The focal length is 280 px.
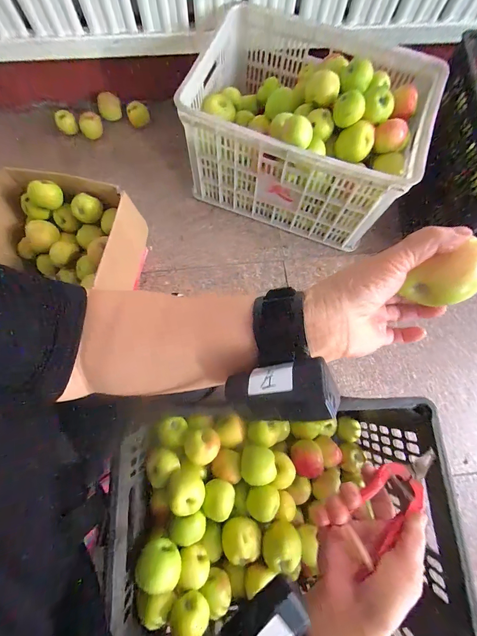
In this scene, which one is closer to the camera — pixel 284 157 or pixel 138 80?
pixel 284 157

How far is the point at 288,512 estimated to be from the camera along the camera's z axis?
0.505m

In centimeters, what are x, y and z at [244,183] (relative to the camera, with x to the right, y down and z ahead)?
(1.5, -35.6, 75.0)

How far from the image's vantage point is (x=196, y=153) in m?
0.706

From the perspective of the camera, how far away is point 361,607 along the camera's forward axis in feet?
0.711

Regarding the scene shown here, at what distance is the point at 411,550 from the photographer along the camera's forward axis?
23.2 cm

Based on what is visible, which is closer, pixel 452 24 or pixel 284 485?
pixel 284 485

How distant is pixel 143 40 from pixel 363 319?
985 mm

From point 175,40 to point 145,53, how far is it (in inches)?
3.43

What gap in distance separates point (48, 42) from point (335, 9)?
75.6 centimetres

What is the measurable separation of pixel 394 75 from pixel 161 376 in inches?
36.16

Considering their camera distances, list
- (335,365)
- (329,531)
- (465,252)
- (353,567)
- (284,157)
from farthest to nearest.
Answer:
(335,365)
(284,157)
(329,531)
(353,567)
(465,252)

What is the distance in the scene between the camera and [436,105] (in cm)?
63.0

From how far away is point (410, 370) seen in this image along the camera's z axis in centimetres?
74.4

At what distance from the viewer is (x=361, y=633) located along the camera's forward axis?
0.679ft

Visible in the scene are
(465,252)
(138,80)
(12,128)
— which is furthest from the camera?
(12,128)

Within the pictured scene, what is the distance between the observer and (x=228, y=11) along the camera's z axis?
676 mm

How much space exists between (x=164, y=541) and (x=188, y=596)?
79 millimetres

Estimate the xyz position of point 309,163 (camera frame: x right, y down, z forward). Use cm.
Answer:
(15.3, -33.0, 60.8)

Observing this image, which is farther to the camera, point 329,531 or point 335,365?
point 335,365

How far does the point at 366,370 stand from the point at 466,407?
0.260 m

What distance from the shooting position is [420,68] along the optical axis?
26.97 inches

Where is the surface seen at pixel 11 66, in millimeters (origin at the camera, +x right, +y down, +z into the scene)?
(-660, -730, 813)
